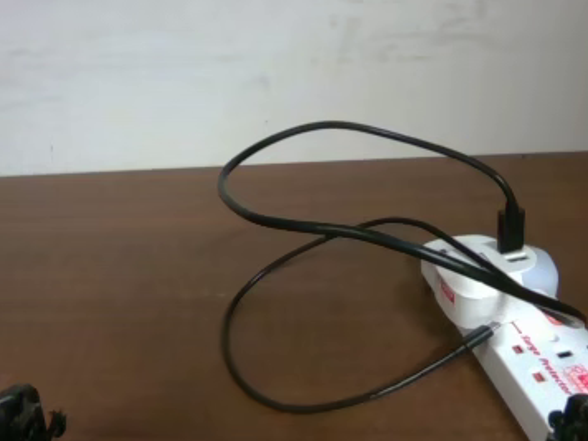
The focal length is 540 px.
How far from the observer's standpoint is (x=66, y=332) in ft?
1.293

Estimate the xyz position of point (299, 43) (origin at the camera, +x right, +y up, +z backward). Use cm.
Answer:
(0.6, 18.6, -56.4)

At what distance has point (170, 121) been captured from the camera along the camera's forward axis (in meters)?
0.618

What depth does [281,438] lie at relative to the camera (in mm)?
295

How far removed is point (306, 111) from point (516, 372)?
1.270 ft

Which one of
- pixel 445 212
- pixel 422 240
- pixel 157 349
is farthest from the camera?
pixel 445 212

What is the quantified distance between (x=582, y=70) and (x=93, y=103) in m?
0.535

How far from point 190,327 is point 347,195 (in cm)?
22.9

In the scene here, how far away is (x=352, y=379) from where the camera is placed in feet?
1.080

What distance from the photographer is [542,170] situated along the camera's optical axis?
55.8 centimetres

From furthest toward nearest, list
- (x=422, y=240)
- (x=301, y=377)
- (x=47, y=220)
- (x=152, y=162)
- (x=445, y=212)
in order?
(x=152, y=162), (x=47, y=220), (x=445, y=212), (x=422, y=240), (x=301, y=377)

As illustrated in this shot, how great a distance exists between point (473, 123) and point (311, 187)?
19.6 cm

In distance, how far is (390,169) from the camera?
1.945ft

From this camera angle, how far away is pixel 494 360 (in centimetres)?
30.7

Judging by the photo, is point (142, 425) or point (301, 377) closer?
point (142, 425)

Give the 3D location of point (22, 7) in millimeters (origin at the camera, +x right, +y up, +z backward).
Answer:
(-287, 226, -570)

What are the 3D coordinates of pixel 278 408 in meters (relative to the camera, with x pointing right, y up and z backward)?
(-0.009, -0.110, -0.313)

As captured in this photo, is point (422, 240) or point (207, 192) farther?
point (207, 192)

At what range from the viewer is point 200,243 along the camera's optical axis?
0.487m

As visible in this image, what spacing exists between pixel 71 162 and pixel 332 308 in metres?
0.417

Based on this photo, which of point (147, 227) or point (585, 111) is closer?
point (147, 227)

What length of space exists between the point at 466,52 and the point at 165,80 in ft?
1.065

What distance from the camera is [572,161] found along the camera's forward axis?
0.573 meters
